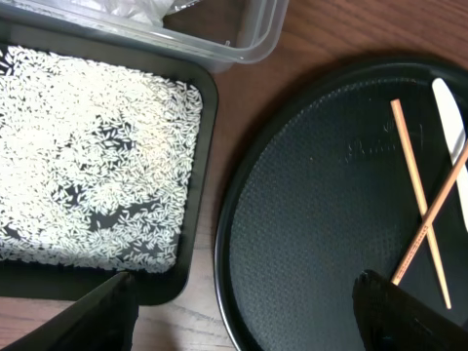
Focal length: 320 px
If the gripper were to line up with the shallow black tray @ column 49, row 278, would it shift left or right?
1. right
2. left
2. left
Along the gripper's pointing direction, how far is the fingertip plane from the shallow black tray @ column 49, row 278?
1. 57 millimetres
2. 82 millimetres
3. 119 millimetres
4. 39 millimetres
3. 119 millimetres
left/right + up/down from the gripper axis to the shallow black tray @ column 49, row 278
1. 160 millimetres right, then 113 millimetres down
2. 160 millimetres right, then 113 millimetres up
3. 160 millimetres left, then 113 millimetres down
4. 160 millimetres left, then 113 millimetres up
3. 160 millimetres left, then 113 millimetres down
